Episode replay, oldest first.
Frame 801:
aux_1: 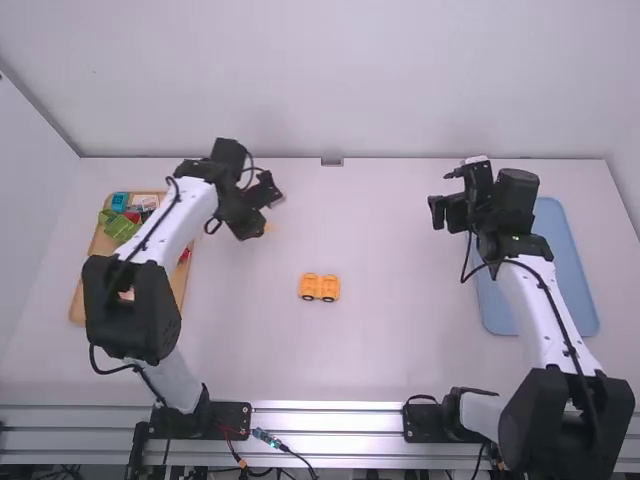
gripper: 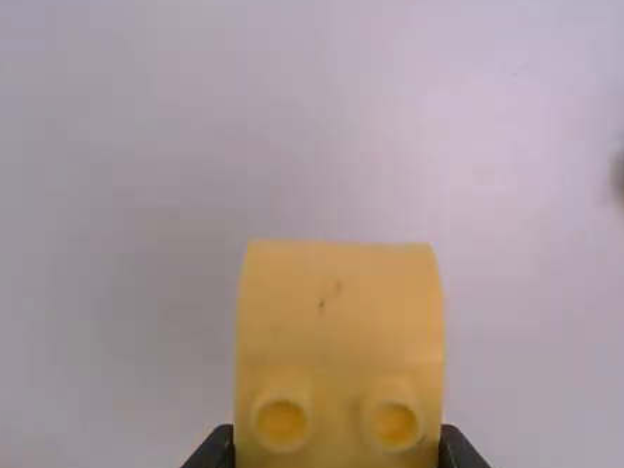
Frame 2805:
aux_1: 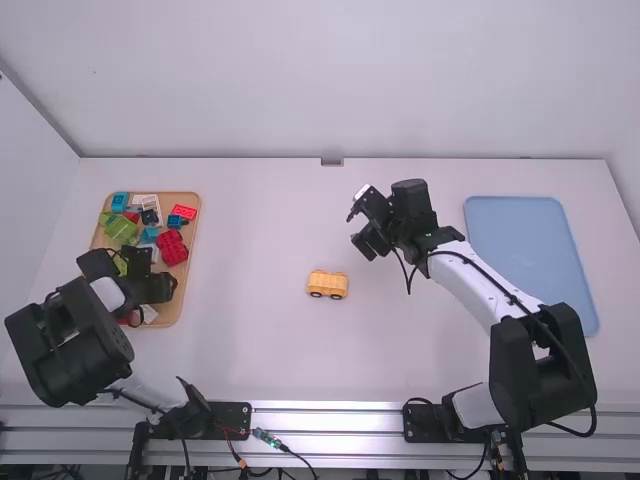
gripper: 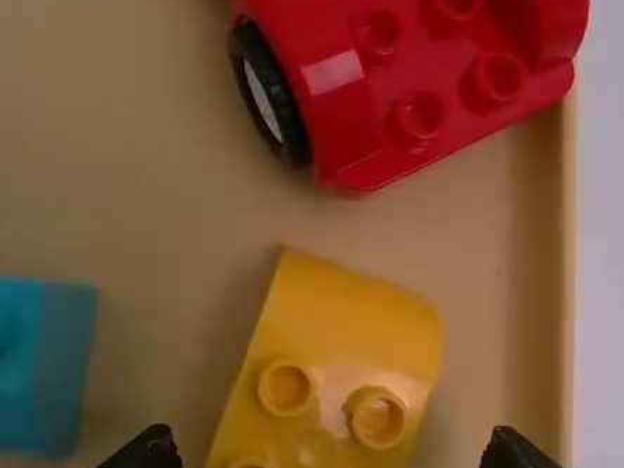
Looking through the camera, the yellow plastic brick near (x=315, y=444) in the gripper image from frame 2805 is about 9.0 centimeters away.
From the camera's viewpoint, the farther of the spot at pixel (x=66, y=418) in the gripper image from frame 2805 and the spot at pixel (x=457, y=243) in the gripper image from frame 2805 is the spot at pixel (x=457, y=243) in the gripper image from frame 2805.
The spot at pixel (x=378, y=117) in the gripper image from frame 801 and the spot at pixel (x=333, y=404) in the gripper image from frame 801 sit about 16.0 centimeters from each other.
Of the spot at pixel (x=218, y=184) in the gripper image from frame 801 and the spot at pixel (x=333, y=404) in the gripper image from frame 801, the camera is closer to the spot at pixel (x=333, y=404) in the gripper image from frame 801.
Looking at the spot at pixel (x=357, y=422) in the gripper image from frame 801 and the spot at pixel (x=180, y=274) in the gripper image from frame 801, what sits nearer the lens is the spot at pixel (x=357, y=422) in the gripper image from frame 801.
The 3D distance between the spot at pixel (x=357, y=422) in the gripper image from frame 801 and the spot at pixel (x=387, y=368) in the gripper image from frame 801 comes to 0.9 centimeters.
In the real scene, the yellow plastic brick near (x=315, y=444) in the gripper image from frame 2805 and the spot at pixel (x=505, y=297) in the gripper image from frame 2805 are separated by 5.3 centimeters, point to point.
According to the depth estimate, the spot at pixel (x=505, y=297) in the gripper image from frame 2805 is 11.7 centimeters from the camera.
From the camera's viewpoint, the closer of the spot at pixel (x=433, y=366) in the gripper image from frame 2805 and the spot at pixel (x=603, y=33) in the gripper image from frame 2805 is the spot at pixel (x=433, y=366) in the gripper image from frame 2805.
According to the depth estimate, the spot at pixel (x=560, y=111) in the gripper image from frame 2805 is 11.6 centimeters from the camera.
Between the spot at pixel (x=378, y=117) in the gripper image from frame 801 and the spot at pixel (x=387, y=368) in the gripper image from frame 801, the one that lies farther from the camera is the spot at pixel (x=378, y=117) in the gripper image from frame 801.
